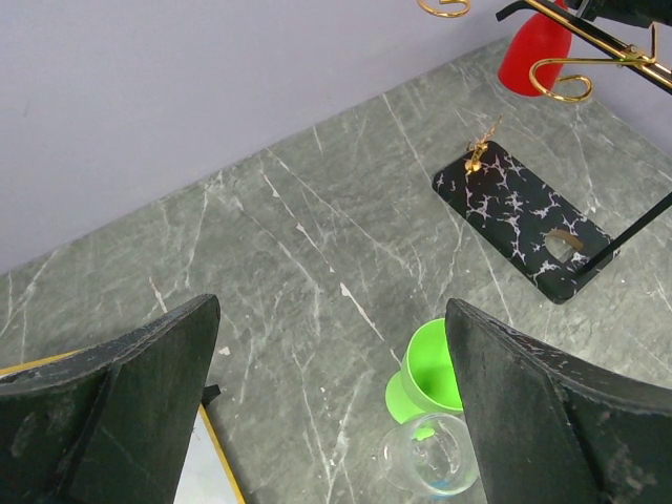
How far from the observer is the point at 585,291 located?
0.577 metres

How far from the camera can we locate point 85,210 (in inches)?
22.69

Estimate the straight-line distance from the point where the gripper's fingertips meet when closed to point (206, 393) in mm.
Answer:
386

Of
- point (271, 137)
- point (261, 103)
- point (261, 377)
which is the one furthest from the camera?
point (271, 137)

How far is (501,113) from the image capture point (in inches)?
28.85

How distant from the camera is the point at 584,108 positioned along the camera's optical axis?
0.744 meters

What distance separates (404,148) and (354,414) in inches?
16.92

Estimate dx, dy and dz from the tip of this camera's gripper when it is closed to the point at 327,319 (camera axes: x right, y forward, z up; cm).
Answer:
(-1.2, 40.3, -6.8)

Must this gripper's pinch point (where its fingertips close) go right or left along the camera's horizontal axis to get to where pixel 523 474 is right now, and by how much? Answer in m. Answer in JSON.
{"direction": "right", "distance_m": 0.039}

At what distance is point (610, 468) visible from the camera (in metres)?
0.060

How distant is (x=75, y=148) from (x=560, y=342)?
2.184ft

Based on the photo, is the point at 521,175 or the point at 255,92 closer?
the point at 255,92

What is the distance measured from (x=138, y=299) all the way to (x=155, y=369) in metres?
0.515

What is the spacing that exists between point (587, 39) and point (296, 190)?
411 millimetres

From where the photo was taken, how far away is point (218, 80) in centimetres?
53.8

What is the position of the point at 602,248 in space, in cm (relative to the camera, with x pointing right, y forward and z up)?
(38.5, 58.6, 0.9)

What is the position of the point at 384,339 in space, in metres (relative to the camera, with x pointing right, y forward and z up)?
(0.066, 0.541, -0.111)

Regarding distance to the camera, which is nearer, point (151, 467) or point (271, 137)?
point (151, 467)

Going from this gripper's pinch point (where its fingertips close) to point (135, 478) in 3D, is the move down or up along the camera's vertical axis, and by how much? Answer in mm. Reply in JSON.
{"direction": "down", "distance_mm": 31}

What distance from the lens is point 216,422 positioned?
491mm

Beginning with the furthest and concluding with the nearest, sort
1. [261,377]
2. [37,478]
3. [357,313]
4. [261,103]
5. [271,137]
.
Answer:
[271,137] > [261,103] > [357,313] > [261,377] > [37,478]

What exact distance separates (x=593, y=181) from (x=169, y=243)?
0.678 meters

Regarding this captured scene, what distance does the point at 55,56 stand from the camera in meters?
0.409

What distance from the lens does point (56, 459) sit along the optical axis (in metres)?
0.065

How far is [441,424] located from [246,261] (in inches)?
13.99

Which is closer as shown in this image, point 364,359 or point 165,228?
point 364,359

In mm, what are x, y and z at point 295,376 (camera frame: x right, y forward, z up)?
(-50, 518, -153)
